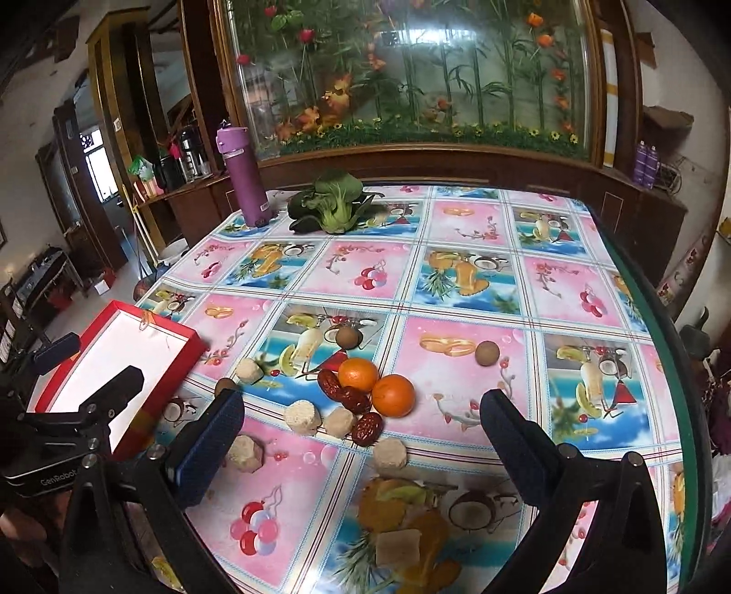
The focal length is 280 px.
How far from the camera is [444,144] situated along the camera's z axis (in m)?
0.997

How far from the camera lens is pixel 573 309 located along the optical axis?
25.3 centimetres

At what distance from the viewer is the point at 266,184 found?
4.305 ft

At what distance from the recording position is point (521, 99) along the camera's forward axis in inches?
32.09

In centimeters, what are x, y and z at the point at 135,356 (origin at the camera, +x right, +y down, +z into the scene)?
(-29.8, 6.2, 27.6)

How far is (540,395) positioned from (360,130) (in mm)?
1280

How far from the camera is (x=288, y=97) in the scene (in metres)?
1.039

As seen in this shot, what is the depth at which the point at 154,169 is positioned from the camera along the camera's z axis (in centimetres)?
117.7

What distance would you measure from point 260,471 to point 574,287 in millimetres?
387

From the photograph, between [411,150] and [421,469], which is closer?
[421,469]

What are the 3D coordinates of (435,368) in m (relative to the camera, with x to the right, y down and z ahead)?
(0.063, 0.051, 0.233)

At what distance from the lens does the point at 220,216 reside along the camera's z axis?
134.5 cm

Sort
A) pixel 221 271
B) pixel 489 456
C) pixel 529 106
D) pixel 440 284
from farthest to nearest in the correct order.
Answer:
pixel 529 106 → pixel 221 271 → pixel 440 284 → pixel 489 456

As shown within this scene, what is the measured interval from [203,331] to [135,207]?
1939 millimetres

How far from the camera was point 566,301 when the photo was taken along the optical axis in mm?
263

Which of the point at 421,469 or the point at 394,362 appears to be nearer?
the point at 421,469

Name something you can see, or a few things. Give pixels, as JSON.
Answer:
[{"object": "red box", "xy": [182, 347]}]

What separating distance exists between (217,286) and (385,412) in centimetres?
31.7
